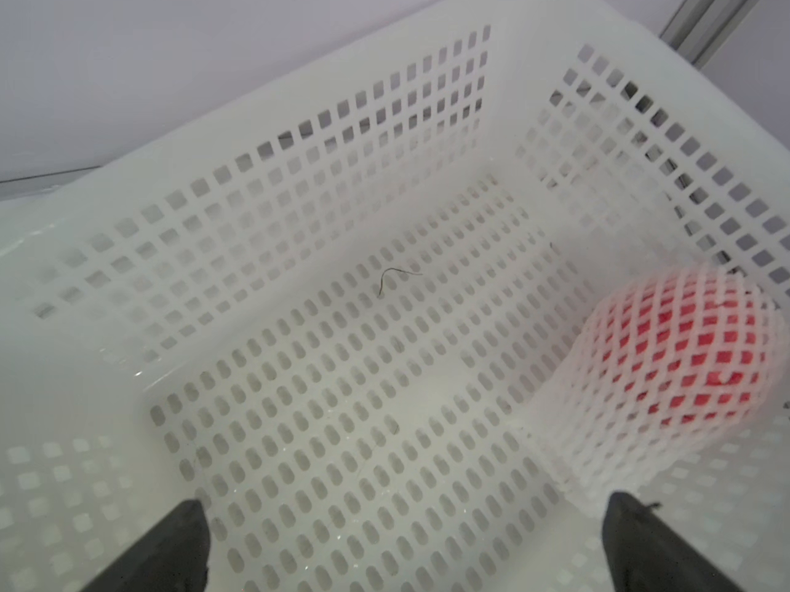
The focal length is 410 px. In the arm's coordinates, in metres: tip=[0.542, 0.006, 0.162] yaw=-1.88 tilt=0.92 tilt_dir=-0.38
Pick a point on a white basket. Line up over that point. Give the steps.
White basket: pixel (648, 51)
Going straight down, the gripper lands at: (380, 507)
Error right in the image ≈ 0.125 m
Error up in the image ≈ 0.195 m
Image right, in the arm's axes = (cos(yaw), sin(yaw)) = (cos(-1.88), sin(-1.88)) = (-0.304, -0.953)
Image up, in the arm's axes = (-sin(yaw), cos(yaw)) = (0.953, -0.304)
Move = error right * image right + error up * image up = 0.125 * (-0.304, -0.953) + 0.195 * (0.953, -0.304) = (0.148, -0.178) m
Goal = tip + move = (0.542, 0.006) + (0.148, -0.178) = (0.690, -0.172) m
Length of the move = sqrt(0.148^2 + (-0.178)^2) = 0.231 m
Lined up before moving (within 0.02 m)? 0.231 >= 0.02, so no
